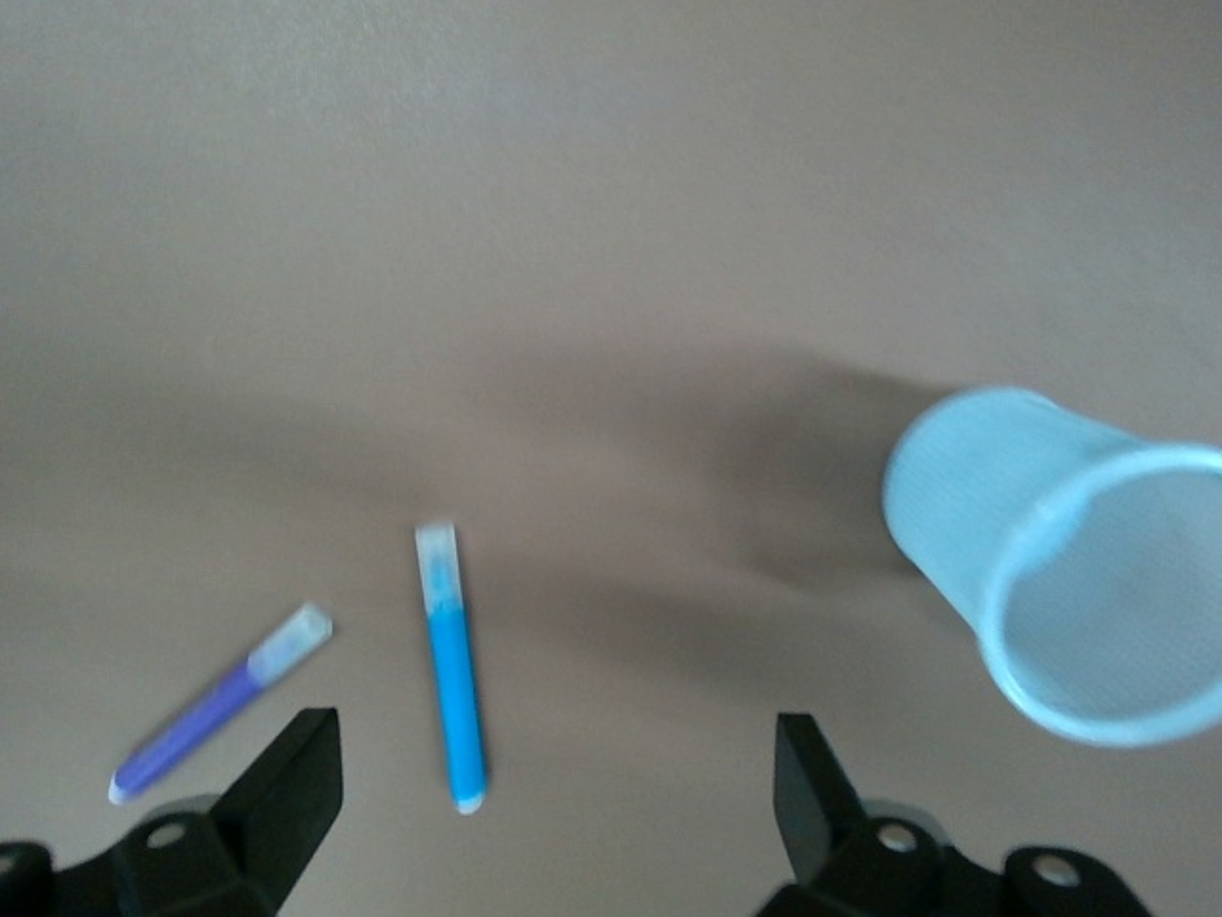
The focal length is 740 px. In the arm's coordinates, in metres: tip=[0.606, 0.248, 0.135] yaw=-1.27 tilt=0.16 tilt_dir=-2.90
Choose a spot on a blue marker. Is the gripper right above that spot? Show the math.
Blue marker: pixel (434, 539)
Spot straight below the gripper: (588, 518)
Error right in the image: about -0.062 m
Error up in the image: about -0.007 m
Image right, in the arm's axes = (cos(yaw), sin(yaw)) = (cos(-1.27), sin(-1.27)) = (0.296, -0.955)
Image up, in the arm's axes = (-sin(yaw), cos(yaw)) = (0.955, 0.296)
Move = error right * image right + error up * image up = -0.062 * (0.296, -0.955) + (-0.007) * (0.955, 0.296) = (-0.025, 0.057) m
New position = tip + move = (0.606, 0.248) + (-0.025, 0.057) = (0.581, 0.305) m
Distance to move = sqrt((-0.025)^2 + 0.057^2) = 0.062 m
Lined up (within 0.02 m)? 0.062 >= 0.02, so no
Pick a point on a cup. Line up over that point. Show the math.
Cup: pixel (1066, 533)
Spot straight below the gripper: (588, 518)
Error right in the image: about 0.186 m
Error up in the image: about -0.004 m
Image right, in the arm's axes = (cos(yaw), sin(yaw)) = (cos(-1.27), sin(-1.27)) = (0.296, -0.955)
Image up, in the arm's axes = (-sin(yaw), cos(yaw)) = (0.955, 0.296)
Move = error right * image right + error up * image up = 0.186 * (0.296, -0.955) + (-0.004) * (0.955, 0.296) = (0.051, -0.179) m
New position = tip + move = (0.606, 0.248) + (0.051, -0.179) = (0.657, 0.069) m
Distance to move = sqrt(0.051^2 + (-0.179)^2) = 0.186 m
Already lined up (within 0.02 m)? 0.186 >= 0.02, so no
